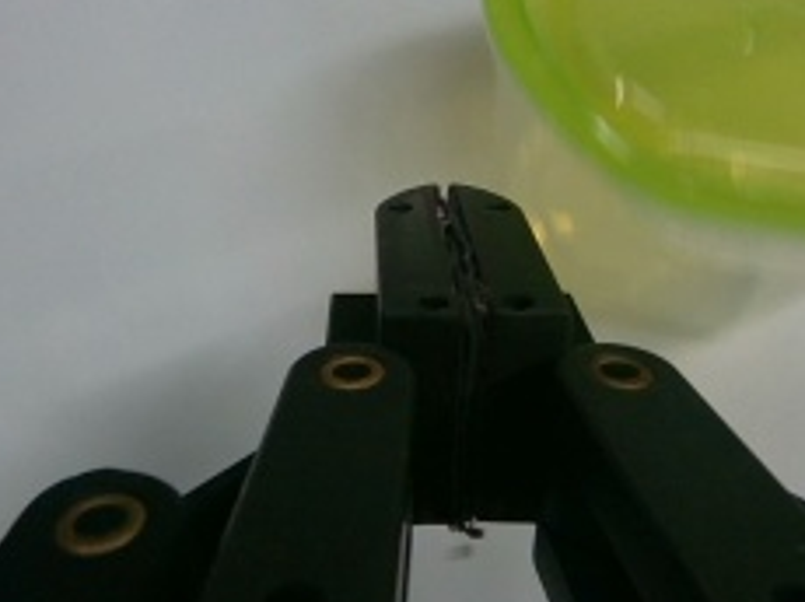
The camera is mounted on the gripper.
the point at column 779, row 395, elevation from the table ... 0 millimeters
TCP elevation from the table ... 54 millimeters
